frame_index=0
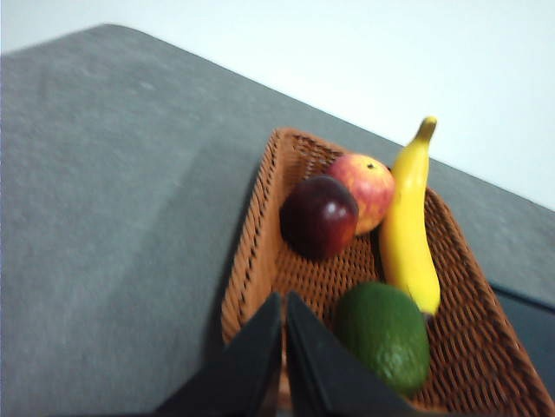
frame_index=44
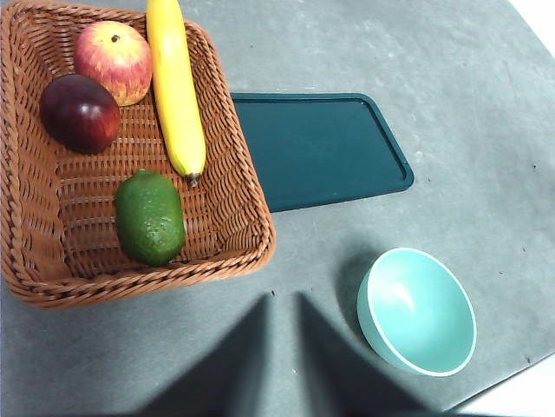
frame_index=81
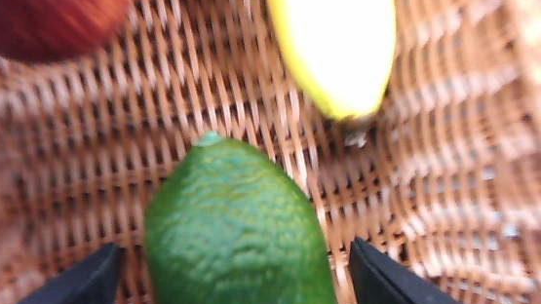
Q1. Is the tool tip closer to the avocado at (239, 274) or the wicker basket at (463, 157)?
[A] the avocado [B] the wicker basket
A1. [A]

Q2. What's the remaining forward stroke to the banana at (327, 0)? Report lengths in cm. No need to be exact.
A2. 3 centimetres

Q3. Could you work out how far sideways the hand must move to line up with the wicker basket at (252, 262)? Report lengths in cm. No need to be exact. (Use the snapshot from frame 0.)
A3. left by 2 centimetres

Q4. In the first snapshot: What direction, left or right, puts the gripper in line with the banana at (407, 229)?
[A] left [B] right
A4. [B]

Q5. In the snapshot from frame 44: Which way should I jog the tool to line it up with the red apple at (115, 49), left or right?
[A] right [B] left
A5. [B]

